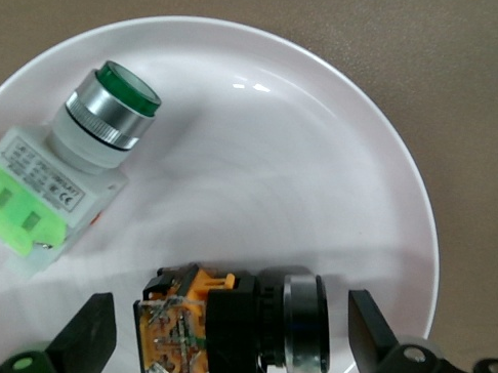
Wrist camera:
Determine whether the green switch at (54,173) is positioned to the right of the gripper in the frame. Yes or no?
No
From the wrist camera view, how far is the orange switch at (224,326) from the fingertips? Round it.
Around 3 cm
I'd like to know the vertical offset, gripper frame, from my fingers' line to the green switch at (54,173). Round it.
6 cm up
